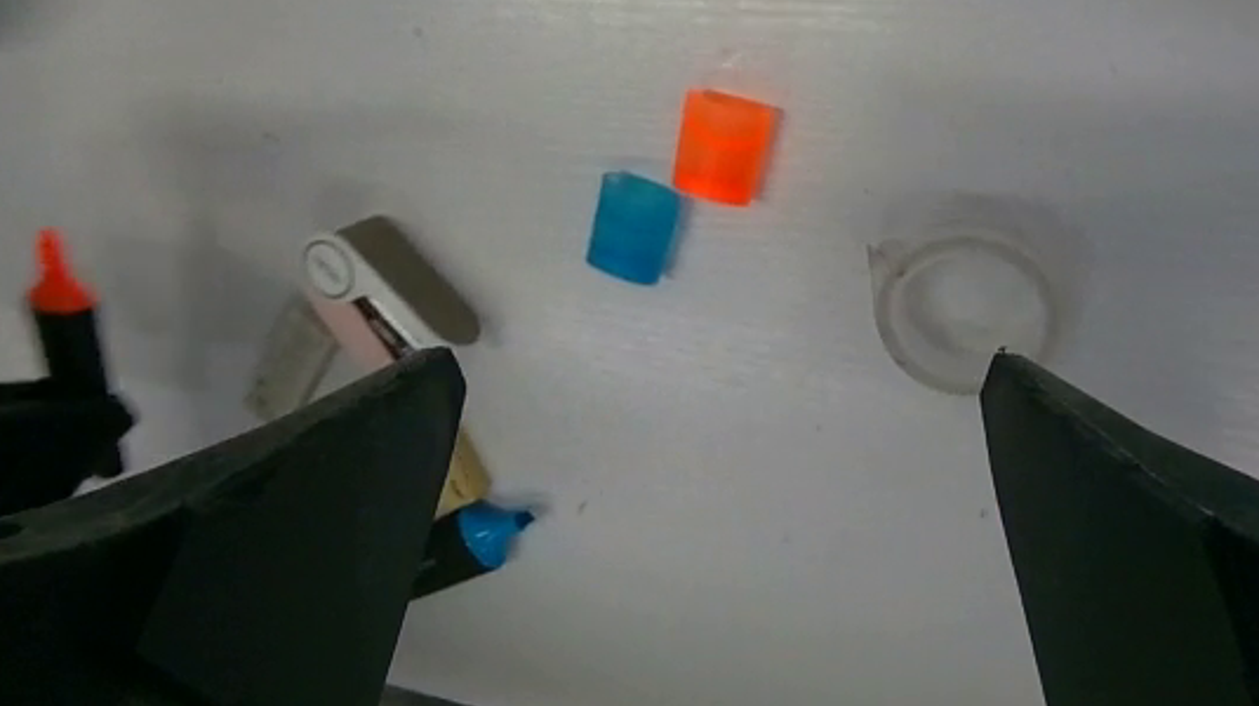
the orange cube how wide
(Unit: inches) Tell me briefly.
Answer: From the image, the width of the orange cube is estimated at 1.1in.
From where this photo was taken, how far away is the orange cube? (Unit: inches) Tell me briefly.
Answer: Along the camera's viewing axis, the orange cube is 11.0in out.
